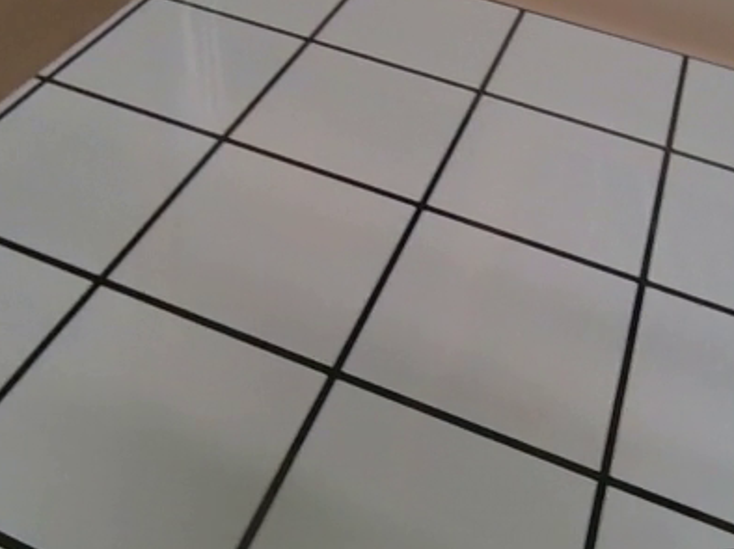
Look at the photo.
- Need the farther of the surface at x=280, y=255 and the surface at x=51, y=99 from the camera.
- The surface at x=51, y=99
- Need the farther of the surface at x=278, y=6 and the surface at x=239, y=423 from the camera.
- The surface at x=278, y=6
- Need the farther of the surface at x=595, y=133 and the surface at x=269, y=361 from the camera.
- The surface at x=595, y=133
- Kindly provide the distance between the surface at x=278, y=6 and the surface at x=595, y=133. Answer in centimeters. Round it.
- 20 cm
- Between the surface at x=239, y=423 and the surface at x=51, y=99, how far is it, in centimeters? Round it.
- 21 cm
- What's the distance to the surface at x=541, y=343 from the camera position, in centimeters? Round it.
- 29 cm
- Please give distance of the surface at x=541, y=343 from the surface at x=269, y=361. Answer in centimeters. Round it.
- 11 cm
